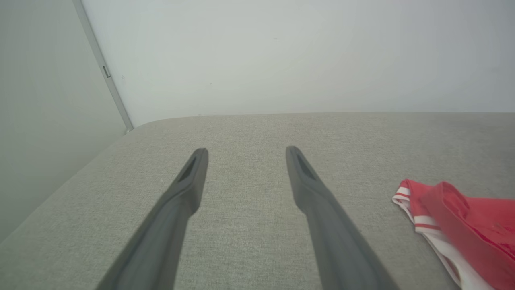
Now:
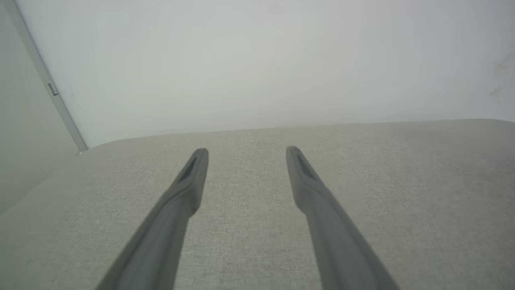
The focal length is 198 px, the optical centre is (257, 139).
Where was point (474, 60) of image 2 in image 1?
out of view
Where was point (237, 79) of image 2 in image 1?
[273, 66]
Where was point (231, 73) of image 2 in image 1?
[268, 59]
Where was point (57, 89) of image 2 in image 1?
[110, 72]
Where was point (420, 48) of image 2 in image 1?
[465, 37]
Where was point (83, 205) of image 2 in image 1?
[146, 168]
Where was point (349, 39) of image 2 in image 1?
[390, 26]
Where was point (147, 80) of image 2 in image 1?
[189, 65]
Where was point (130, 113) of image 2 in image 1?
[173, 96]
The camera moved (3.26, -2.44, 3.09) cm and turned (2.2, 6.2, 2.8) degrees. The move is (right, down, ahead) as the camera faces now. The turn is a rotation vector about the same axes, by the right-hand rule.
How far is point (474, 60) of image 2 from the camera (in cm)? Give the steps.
In image 1: out of view, so can't triangulate
Estimated depth ~ 55.4 cm
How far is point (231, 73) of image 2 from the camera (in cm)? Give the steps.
In image 1: (268, 59)
Lens distortion: small
Corrected for the turn = (268, 59) rotated by (-2.2, -6.2, -2.8) degrees = (243, 68)
Shift in x = 243 - 231 = 12 px
Pixels from centre = 243 - 257 = -14 px
Depth = (focal length * move right - pixels from centre * move ahead) / shift = (198 * 3.26 - (-14) * 3.09) / 12 = (645.48 - (-43.26)) / 12 = 688.74 / 12 = 57.4 cm
